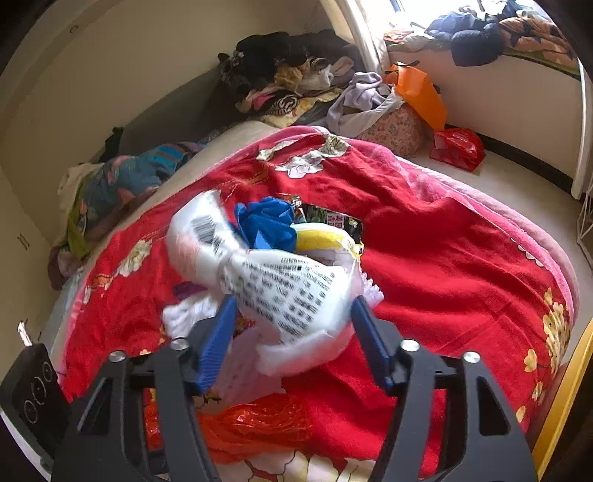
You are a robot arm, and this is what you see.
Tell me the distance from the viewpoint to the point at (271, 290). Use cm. 11.8 cm
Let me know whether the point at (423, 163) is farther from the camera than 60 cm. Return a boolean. true
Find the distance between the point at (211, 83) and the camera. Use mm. 1542 mm
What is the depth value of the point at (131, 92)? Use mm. 1354 mm
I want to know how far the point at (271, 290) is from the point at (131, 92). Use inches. 96.1 in
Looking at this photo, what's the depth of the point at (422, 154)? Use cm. 117.5 cm
